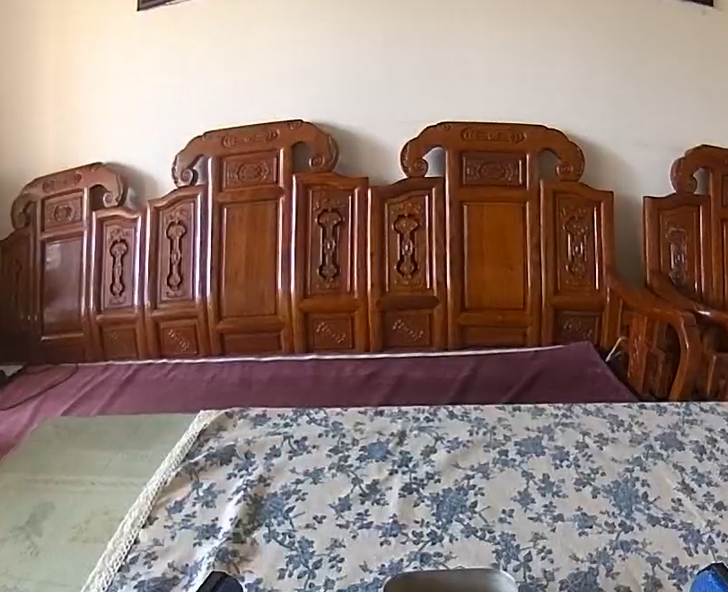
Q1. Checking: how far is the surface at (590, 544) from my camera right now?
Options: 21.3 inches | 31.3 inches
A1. 21.3 inches

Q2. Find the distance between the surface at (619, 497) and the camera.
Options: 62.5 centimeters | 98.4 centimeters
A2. 62.5 centimeters

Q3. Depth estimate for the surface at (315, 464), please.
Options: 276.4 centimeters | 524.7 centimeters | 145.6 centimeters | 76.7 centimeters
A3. 76.7 centimeters

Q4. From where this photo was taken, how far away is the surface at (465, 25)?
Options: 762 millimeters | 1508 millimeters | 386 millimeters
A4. 1508 millimeters

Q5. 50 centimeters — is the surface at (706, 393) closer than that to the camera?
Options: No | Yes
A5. No

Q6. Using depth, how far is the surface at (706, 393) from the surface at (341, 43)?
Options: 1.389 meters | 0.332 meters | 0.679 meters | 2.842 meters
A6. 1.389 meters

